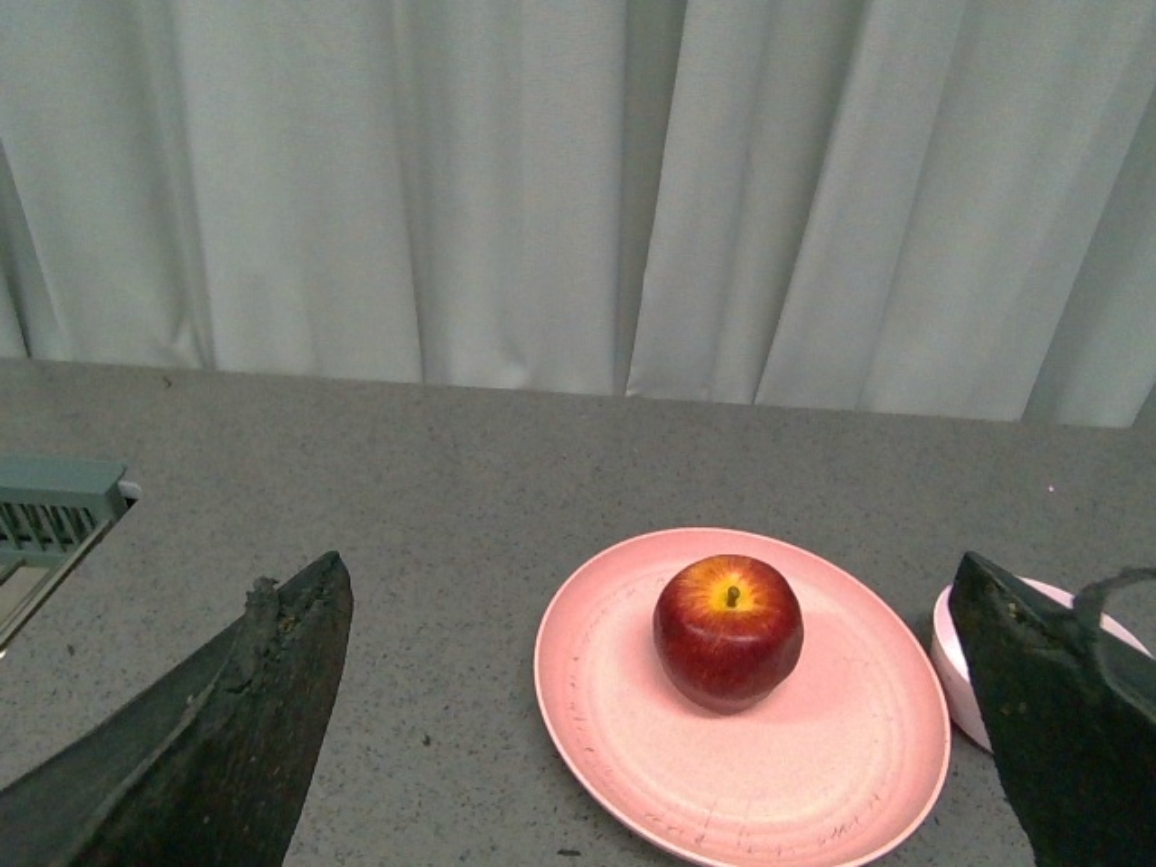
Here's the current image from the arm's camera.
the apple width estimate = 81 mm.
